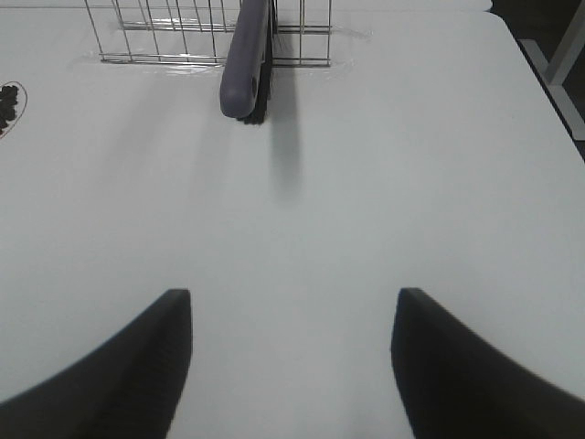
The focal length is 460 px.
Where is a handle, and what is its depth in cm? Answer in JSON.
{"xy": [239, 91], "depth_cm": 34.8}
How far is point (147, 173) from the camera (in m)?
0.475
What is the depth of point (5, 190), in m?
0.457
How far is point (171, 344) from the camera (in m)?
0.099
